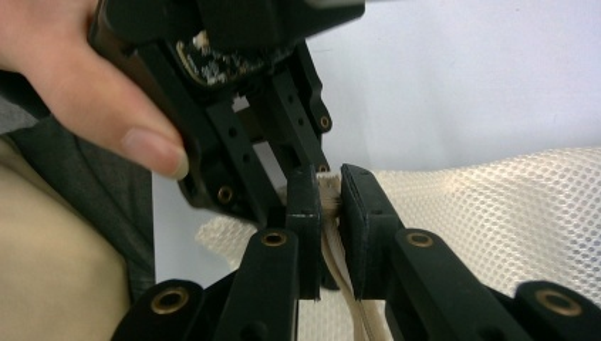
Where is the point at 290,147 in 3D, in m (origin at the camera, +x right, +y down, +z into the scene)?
(-0.004, -0.010, 0.134)

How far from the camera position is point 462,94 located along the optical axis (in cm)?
20.1

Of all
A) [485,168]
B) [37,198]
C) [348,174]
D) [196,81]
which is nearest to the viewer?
[196,81]

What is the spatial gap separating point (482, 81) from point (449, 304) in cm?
19.1

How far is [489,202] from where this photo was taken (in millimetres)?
169

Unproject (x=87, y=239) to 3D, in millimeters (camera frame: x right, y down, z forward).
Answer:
(-168, 54, 242)

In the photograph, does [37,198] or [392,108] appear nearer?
[392,108]

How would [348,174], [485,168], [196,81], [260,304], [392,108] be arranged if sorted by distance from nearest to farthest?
[260,304] → [196,81] → [348,174] → [485,168] → [392,108]

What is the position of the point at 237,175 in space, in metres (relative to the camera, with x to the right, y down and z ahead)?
(-0.019, 0.002, 0.093)

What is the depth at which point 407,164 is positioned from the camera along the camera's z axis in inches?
7.41

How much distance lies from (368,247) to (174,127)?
0.211 feet

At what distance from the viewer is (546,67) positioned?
208 mm

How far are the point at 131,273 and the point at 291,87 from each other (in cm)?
23.6

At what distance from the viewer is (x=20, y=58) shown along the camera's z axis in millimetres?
81

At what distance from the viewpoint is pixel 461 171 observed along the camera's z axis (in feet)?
0.576

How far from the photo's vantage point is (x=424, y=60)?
0.682ft

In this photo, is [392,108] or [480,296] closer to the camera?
[480,296]

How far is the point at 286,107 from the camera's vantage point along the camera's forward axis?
11.9 cm

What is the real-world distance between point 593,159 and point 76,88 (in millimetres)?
223

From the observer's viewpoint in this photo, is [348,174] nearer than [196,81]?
No

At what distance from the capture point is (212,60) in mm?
90

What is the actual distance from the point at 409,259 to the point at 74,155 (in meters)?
0.288

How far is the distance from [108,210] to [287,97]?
0.218 meters
